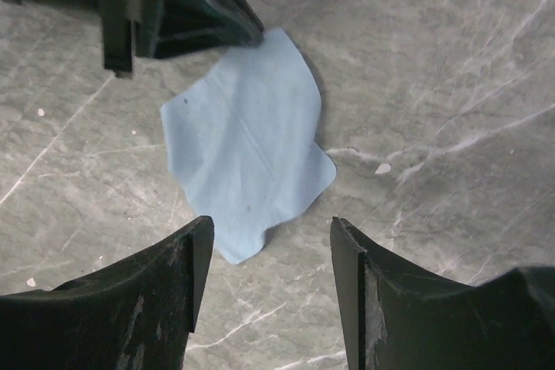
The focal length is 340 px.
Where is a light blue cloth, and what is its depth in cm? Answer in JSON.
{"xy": [252, 169], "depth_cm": 25.6}
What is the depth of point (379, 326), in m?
0.07
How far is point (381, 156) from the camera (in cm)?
23.5
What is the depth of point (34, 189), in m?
0.31
